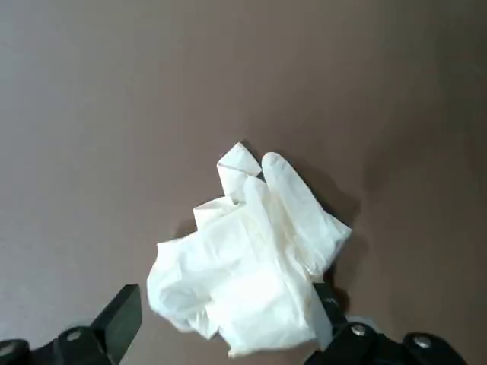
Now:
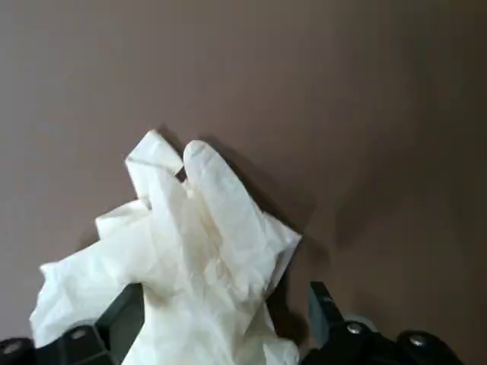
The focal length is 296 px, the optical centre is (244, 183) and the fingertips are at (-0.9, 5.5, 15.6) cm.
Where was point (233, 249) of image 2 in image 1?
[304, 236]
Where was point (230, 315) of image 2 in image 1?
[303, 284]
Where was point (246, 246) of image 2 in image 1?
[313, 235]
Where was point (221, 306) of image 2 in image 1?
[298, 278]
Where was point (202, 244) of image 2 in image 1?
[284, 232]
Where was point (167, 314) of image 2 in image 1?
[256, 283]
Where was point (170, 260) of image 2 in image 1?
[258, 244]
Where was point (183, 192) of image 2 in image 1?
[269, 192]
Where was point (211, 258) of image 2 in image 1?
[290, 243]
